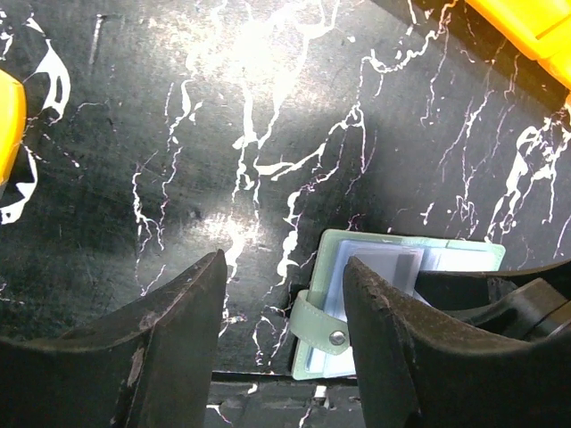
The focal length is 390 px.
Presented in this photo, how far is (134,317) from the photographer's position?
0.280 feet

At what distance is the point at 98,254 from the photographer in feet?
0.623

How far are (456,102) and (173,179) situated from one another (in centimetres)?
18.2

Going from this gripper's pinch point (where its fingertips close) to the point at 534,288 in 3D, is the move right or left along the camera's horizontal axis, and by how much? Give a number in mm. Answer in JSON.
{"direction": "right", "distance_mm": 89}

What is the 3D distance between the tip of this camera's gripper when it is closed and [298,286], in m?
0.095

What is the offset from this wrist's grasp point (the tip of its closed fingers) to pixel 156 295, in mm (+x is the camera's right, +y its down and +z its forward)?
(-33, 3, -47)

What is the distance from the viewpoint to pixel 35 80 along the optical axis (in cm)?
16.1

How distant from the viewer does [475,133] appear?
0.259m

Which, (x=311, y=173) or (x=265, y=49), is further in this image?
(x=311, y=173)

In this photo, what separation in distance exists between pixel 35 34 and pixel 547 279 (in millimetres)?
263

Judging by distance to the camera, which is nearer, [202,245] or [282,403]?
[202,245]

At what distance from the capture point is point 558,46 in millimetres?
212

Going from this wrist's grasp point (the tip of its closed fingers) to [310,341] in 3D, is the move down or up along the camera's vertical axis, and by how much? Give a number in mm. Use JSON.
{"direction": "down", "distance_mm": 55}

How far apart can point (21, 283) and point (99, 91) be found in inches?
3.84

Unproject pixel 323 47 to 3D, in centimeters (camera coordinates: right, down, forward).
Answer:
(2.0, -8.7, 20.3)

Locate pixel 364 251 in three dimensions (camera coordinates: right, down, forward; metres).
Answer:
(0.050, 0.024, 0.244)

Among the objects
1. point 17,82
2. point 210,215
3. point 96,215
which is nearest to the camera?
point 17,82

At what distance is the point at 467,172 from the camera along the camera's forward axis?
0.267 meters

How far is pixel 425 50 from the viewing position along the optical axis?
0.226m

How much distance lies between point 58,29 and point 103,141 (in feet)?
0.156

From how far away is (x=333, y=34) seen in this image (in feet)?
0.665

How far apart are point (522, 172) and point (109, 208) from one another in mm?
284

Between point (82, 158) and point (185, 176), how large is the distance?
0.153 feet

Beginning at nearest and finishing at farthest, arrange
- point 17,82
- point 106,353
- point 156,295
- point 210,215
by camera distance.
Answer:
point 106,353 → point 156,295 → point 17,82 → point 210,215

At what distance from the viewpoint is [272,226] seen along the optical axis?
221 mm

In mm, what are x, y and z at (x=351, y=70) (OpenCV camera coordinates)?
(37, -79, 213)

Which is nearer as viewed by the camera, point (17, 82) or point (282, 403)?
point (17, 82)
